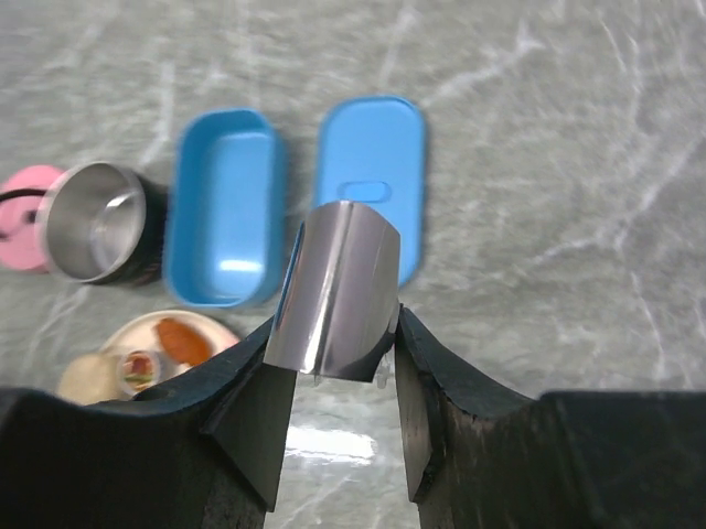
Give the range difference of point (18, 132) relative to point (350, 29). Answer in a sentence. -> Along the optical axis, point (18, 132) is offset behind point (350, 29) by 3.6 inches.
Report the point-to-point distance between point (387, 206) and point (83, 184). Answer in a sentence. -> The distance from point (387, 206) to point (83, 184) is 12.1 inches.
How much is the distance from point (350, 29) to point (449, 261)? Answer in a sentence. -> Point (350, 29) and point (449, 261) are 10.4 inches apart.
Let me know the depth of point (345, 190). Answer in a sentence. -> The range from the camera to point (345, 190) is 16.0 inches.
Tell me the distance from the viewpoint to point (267, 311). Answer in a sentence. -> From the viewpoint of this photo, point (267, 311) is 16.3 inches away.
